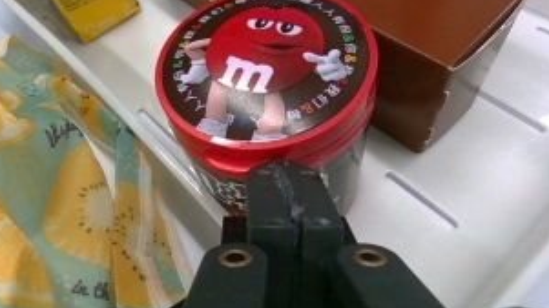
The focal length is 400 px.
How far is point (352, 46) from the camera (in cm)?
10.3
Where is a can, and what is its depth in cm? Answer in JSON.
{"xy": [267, 70], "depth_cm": 11.0}
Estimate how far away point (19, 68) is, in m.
0.20
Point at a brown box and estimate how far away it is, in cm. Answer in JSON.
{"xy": [438, 10], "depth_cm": 13.9}
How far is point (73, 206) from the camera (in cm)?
12.8
